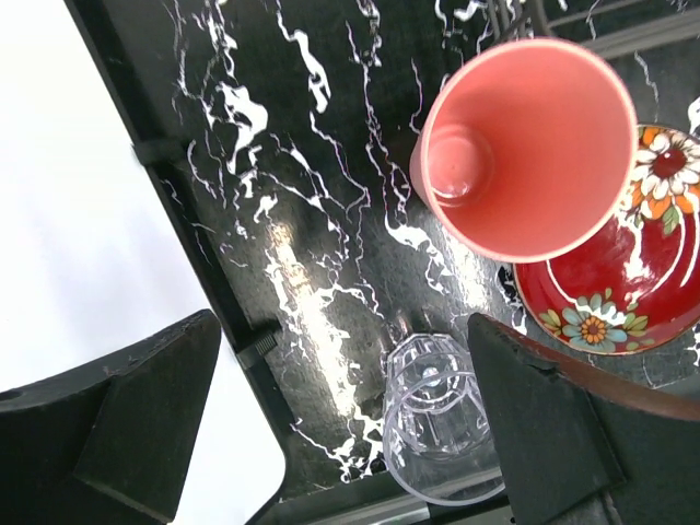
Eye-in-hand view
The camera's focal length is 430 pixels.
1. On which side, left or right, of the fingers is the pink cup?
Aligning the TCP with the pink cup requires a shift to the right.
2. Along the gripper's pointing direction, how far is the fingertip plane from the pink cup?
Along the tool axis, the pink cup sits beyond the tool tip by 0.123 metres.
